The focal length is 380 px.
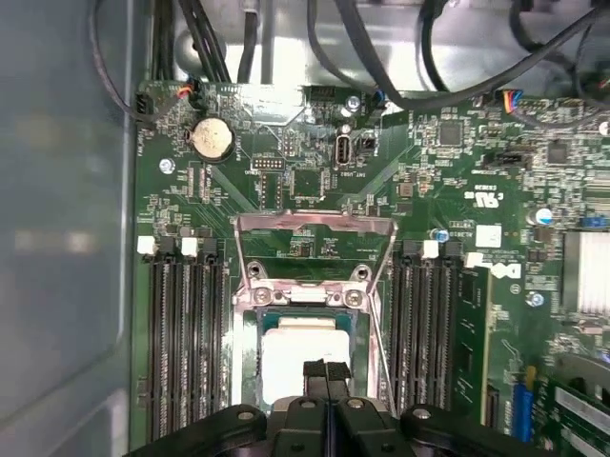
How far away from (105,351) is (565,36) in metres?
0.27

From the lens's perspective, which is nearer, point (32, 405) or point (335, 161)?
point (32, 405)

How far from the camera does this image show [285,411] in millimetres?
111

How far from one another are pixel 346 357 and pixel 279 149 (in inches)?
4.41

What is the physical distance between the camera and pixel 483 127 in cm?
19.9

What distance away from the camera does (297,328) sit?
19.1cm

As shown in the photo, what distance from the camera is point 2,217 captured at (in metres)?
0.11

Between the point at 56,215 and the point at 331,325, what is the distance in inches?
5.12

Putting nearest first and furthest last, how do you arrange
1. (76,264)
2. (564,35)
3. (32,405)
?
(32,405) → (76,264) → (564,35)

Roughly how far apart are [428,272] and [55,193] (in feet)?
0.56

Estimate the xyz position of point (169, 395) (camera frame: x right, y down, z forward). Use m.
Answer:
(-0.071, 0.085, 0.195)

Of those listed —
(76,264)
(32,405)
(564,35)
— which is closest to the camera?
(32,405)

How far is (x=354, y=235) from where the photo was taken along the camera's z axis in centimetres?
19.8

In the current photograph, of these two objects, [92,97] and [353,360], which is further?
[353,360]

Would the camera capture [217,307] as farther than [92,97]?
Yes

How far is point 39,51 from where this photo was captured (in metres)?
0.12

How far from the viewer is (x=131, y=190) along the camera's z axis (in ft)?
0.63

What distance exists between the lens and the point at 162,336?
195mm

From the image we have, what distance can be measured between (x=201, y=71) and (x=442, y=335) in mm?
194

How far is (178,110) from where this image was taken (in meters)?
0.20

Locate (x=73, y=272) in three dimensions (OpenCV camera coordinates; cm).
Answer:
(-9.1, 1.6, 14.7)

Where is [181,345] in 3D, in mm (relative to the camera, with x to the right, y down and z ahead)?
(-64, 58, 195)

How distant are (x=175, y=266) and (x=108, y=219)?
3.9 centimetres
